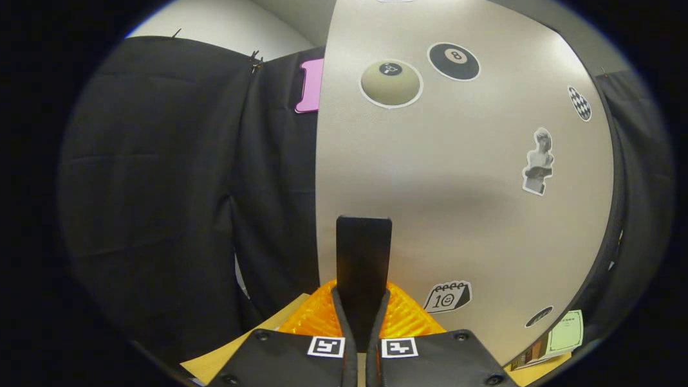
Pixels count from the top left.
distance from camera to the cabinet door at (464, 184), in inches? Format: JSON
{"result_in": 5}
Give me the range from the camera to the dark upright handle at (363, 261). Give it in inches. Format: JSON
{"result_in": 5}
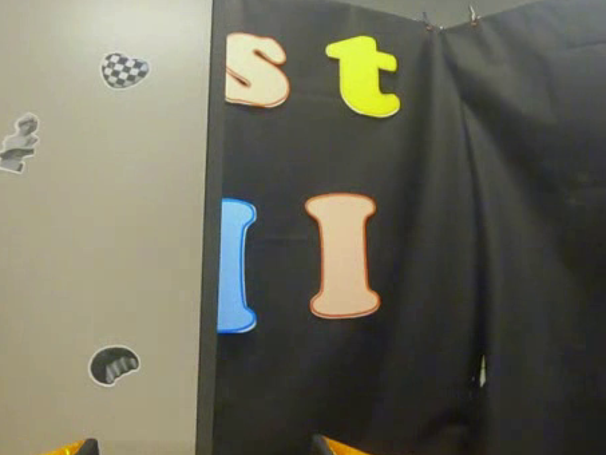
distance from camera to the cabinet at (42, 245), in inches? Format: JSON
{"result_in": 13}
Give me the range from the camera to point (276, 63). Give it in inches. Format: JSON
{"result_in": 46}
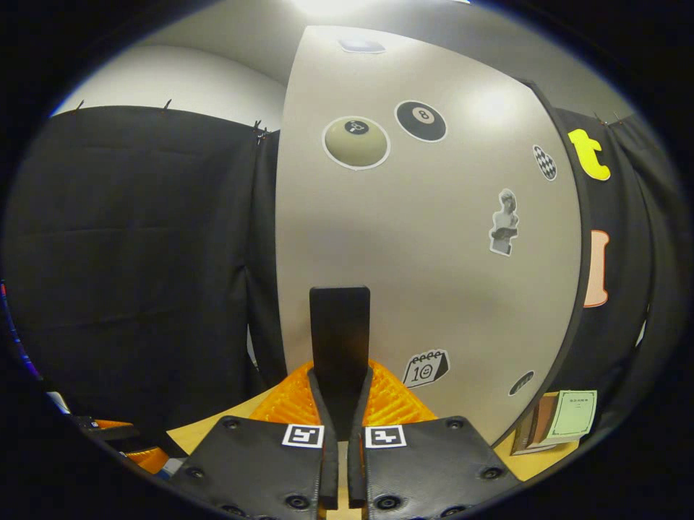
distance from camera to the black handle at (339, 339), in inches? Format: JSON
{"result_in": 4}
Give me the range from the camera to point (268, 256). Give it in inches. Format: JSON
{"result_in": 40}
